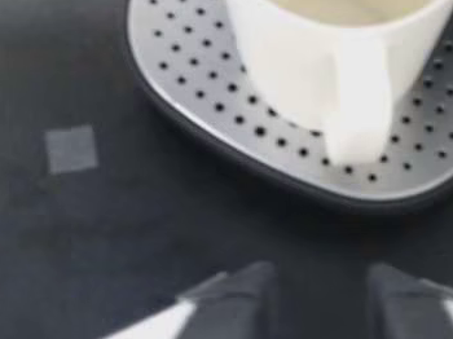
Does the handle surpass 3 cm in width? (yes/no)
no
